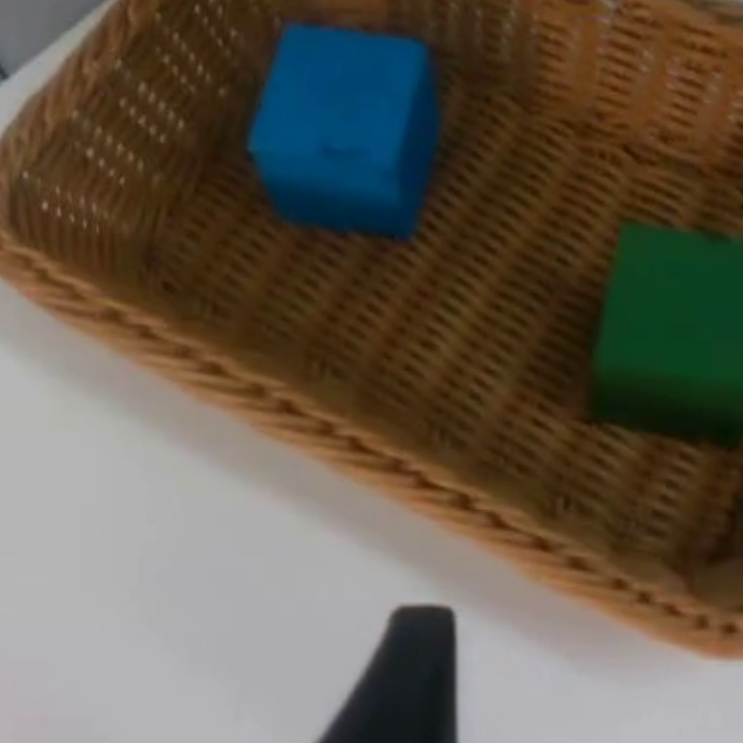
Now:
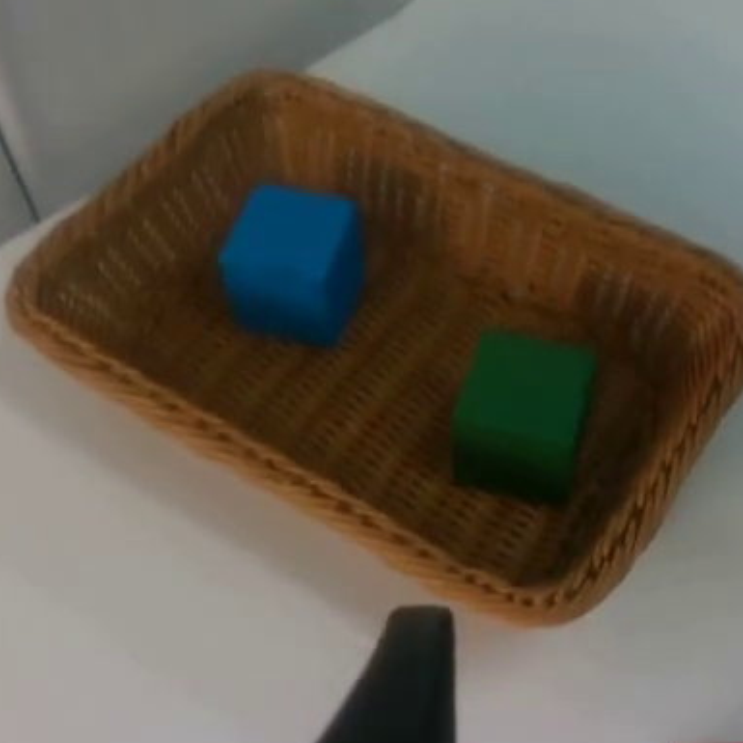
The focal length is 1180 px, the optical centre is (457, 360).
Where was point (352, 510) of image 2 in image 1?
[474, 506]
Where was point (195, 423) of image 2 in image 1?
[247, 389]
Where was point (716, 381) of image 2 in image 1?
out of view
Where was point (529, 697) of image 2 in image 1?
[712, 703]
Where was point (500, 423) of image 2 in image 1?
[661, 362]
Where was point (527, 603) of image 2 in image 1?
[729, 629]
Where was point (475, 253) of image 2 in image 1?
[586, 93]
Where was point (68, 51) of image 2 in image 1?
out of view
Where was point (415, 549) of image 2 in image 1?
[565, 556]
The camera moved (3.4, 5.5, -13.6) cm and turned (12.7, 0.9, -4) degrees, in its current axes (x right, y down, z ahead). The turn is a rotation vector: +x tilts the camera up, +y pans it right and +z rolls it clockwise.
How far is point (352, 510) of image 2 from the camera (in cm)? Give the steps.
Same point in image 1: (474, 506)
Lens distortion: small
Without the rotation = (474, 506) rotated by (-12.7, -0.9, 4) degrees = (436, 784)
Shift in y = 784 - 510 = 274 px
Pixels from centre = 784 - 360 = 424 px
Depth = (focal length * move down - pixels from centre * move ahead) / shift = (1180 * 5.5 - 424 * (-13.6)) / 274 = (6490 - (-5766.4)) / 274 = 12256.4 / 274 = 44.7 cm
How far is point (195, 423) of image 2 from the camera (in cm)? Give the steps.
Same point in image 1: (247, 389)
Lens distortion: small
Without the rotation = (247, 389) rotated by (-12.7, -0.9, 4) degrees = (210, 641)
Shift in y = 641 - 423 = 218 px
Pixels from centre = 641 - 360 = 281 px
Depth = (focal length * move down - pixels from centre * move ahead) / shift = (1180 * 5.5 - 281 * (-13.6)) / 218 = (6490 - (-3821.6)) / 218 = 10311.6 / 218 = 47.3 cm
